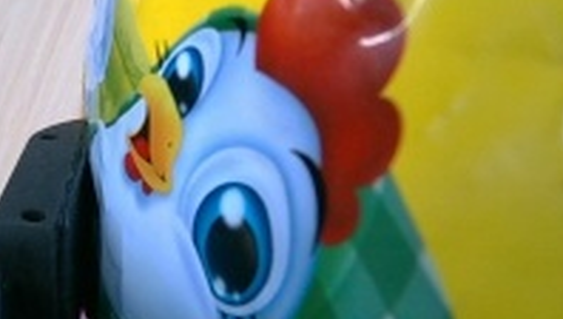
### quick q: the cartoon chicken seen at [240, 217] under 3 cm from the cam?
No

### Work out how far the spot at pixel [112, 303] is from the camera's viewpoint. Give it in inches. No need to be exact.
3 in

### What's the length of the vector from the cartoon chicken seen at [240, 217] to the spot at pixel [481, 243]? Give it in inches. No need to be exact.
1 in

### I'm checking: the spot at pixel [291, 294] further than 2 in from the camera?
Yes

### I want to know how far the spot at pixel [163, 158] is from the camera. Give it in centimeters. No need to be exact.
7 cm

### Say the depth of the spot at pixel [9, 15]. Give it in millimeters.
392 mm

